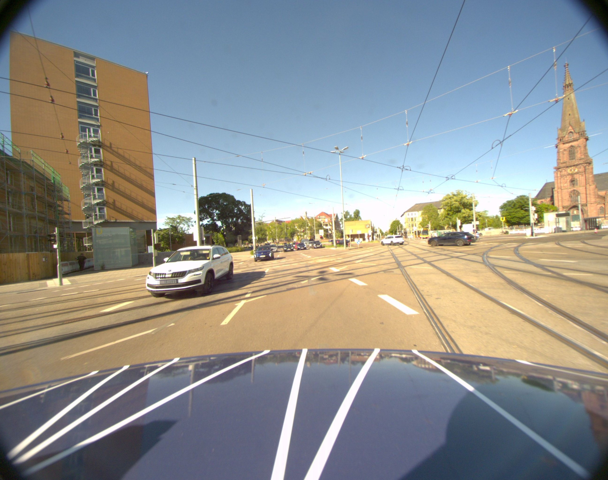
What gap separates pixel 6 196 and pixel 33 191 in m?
4.37

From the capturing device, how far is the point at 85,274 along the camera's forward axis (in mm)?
18080

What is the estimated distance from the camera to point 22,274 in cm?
1489

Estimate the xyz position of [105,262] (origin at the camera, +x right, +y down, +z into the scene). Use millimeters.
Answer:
(-19564, 1976, 20873)

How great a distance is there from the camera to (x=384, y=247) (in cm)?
3107

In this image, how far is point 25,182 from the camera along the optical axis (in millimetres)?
21306

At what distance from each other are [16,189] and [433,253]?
121 ft

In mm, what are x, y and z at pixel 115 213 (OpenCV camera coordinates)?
(-35732, -5397, 40326)

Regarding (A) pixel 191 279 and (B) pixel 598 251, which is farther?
(B) pixel 598 251

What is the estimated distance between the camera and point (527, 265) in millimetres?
10048

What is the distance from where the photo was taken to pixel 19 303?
8.37 meters

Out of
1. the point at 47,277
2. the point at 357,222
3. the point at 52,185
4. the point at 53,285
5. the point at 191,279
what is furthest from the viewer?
the point at 357,222

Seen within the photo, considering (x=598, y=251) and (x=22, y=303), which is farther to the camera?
(x=598, y=251)

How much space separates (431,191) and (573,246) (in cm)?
1198

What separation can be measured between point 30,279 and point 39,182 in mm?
15266

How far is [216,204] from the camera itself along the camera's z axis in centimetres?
7320

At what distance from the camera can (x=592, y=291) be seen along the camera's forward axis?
5618 millimetres

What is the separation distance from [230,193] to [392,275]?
7593 centimetres

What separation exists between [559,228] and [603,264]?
4958cm

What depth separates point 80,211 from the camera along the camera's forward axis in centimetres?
3750

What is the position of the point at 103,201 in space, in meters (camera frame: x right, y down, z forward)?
(-37.15, -7.55, 39.33)

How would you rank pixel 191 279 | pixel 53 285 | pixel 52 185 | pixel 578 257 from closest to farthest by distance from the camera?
pixel 191 279 → pixel 578 257 → pixel 53 285 → pixel 52 185

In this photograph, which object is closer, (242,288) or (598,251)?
(242,288)
